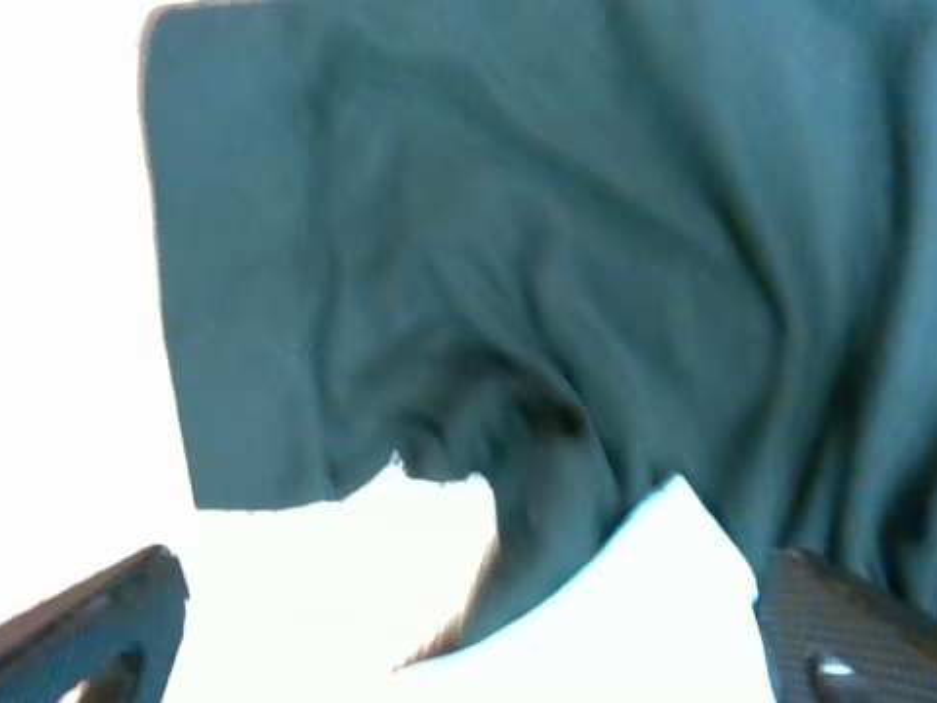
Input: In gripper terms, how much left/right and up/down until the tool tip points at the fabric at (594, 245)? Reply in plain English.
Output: 4.4 cm right and 0.8 cm up, roughly.
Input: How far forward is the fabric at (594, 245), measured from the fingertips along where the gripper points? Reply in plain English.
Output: Around 16.2 cm to go.
